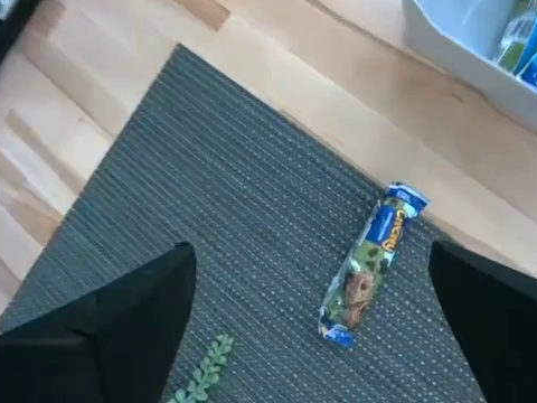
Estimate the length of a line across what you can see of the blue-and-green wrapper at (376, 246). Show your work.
Physical span ≈ 13.2 cm
Endpoints: (328, 338), (408, 187)
Span in the image = √((408 − 328)² + (338 − 187)²) = 171 px
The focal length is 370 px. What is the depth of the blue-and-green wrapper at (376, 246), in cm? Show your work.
Depth = focal length × physical span ÷ span in the image = 370 × 13.2 ÷ 171 = 28.6 cm
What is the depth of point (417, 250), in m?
0.287
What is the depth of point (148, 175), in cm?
35.1
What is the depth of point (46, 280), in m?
0.374
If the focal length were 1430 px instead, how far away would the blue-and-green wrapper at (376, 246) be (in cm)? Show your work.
Depth = focal length × physical span ÷ span in the image = 1430 × 13.2 ÷ 171 = 110.4 cm
